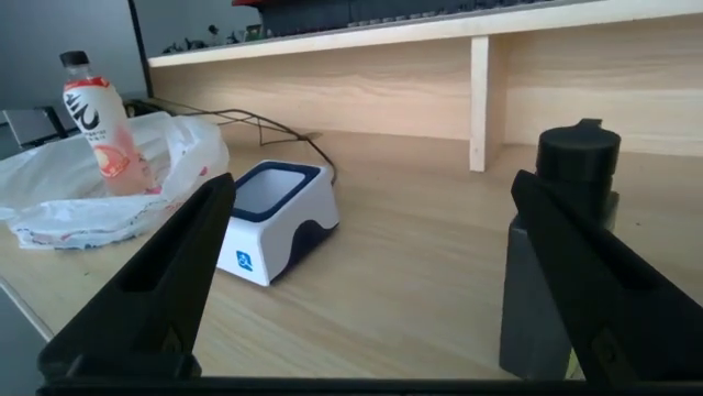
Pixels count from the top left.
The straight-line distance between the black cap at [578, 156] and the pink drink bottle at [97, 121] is 58.3 cm.
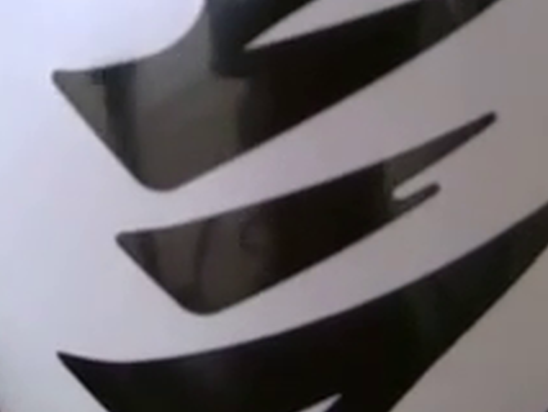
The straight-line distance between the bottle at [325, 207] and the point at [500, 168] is 1.3 cm.
